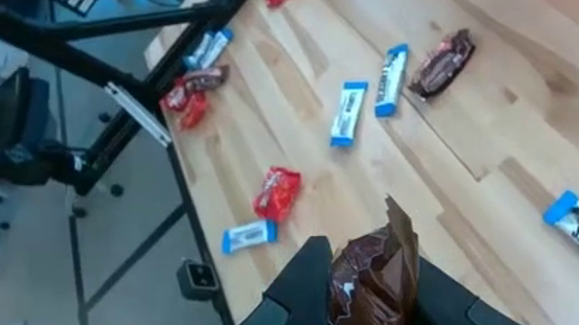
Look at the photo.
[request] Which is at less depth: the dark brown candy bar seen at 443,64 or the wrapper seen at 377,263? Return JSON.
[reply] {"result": "wrapper"}
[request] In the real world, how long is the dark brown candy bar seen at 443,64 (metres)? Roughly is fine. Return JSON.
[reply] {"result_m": 0.09}
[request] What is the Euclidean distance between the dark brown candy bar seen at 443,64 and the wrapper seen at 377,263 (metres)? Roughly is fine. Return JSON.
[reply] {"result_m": 0.47}
